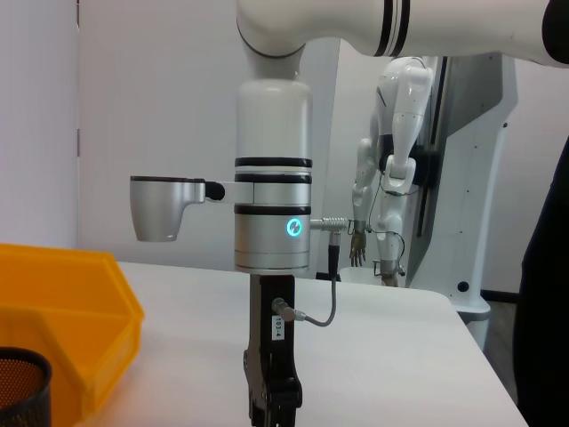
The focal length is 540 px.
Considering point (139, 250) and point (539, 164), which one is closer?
point (139, 250)

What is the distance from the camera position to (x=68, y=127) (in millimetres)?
844

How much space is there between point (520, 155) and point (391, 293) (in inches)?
92.41

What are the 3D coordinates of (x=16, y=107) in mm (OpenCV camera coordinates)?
(-330, -137, 690)

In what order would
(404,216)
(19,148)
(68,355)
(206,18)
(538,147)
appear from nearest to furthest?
1. (68,355)
2. (19,148)
3. (206,18)
4. (404,216)
5. (538,147)

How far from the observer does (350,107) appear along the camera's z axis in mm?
2736

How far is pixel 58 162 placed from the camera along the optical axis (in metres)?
0.818

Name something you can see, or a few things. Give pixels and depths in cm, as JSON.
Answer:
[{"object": "yellow trash can", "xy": [62, 302], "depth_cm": 52.7}]

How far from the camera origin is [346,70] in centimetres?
269.8

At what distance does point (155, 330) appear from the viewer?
0.641m

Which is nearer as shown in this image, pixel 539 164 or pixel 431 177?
pixel 431 177

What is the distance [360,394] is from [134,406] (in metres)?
0.215

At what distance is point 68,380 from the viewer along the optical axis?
1.319 ft

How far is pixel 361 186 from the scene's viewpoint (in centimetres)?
251.1

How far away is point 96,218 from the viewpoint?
35.72 inches

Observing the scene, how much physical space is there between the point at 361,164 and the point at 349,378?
1.971 metres

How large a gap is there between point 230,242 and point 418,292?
31.4 centimetres

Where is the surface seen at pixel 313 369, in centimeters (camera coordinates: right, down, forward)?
(3.7, 16.4, 57.8)
